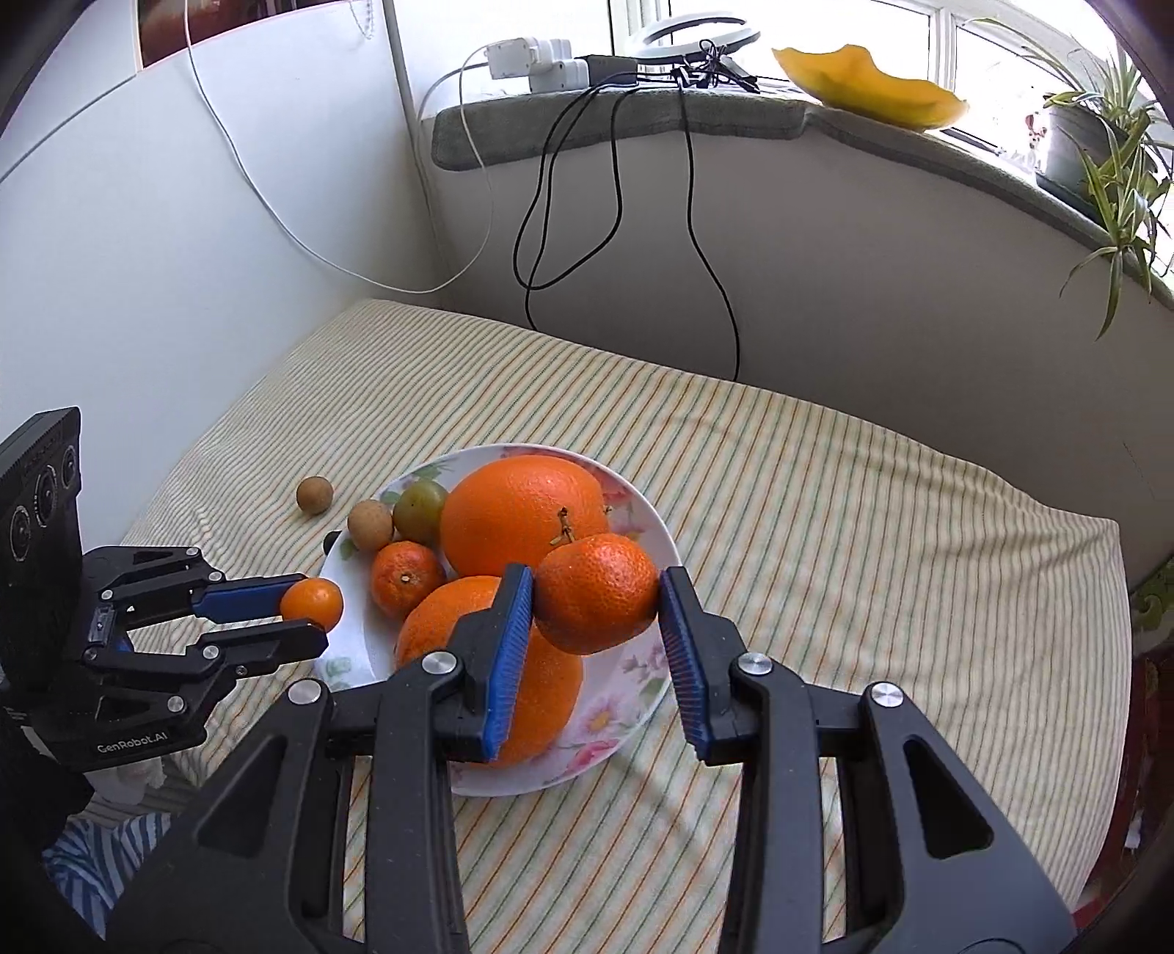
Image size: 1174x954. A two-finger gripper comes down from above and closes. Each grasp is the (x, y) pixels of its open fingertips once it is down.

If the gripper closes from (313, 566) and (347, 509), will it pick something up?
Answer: No

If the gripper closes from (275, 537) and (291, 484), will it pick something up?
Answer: No

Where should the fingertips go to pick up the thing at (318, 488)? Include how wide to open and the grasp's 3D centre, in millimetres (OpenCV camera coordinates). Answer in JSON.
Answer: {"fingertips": [[292, 522], [341, 476]], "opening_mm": 49, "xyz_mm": [-188, 24, 269]}

